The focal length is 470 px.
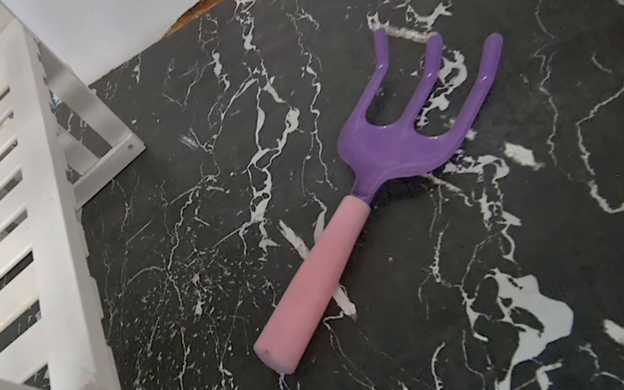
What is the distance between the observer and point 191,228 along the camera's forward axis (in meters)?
0.345

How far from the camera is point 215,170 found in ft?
1.195

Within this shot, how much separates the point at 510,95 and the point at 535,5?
62 millimetres

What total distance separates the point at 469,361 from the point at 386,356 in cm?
3.8

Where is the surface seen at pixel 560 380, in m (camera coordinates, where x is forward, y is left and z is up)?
(0.223, -0.103, -0.075)

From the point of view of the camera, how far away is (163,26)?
522mm

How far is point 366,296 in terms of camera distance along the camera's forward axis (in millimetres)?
270

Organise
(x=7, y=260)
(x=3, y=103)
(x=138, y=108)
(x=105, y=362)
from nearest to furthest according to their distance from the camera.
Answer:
(x=105, y=362), (x=7, y=260), (x=3, y=103), (x=138, y=108)

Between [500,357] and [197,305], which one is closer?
[500,357]

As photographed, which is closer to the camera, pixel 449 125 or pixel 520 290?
pixel 520 290

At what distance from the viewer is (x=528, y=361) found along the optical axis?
230 millimetres

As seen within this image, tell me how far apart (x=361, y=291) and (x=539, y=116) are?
12.8 centimetres

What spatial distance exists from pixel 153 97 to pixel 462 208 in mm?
311

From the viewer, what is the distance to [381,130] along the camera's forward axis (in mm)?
314

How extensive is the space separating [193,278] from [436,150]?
0.570 ft

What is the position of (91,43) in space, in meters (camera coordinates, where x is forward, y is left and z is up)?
(0.516, 0.259, 0.166)

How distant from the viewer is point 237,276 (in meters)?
0.308

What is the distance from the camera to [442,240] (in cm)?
27.2

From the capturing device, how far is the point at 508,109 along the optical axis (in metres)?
0.297

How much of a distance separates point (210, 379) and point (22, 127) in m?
0.182

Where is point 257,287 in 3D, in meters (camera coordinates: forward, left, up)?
(0.298, 0.037, -0.057)

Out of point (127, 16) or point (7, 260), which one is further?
point (127, 16)

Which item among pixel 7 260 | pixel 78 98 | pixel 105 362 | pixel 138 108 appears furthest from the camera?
pixel 138 108
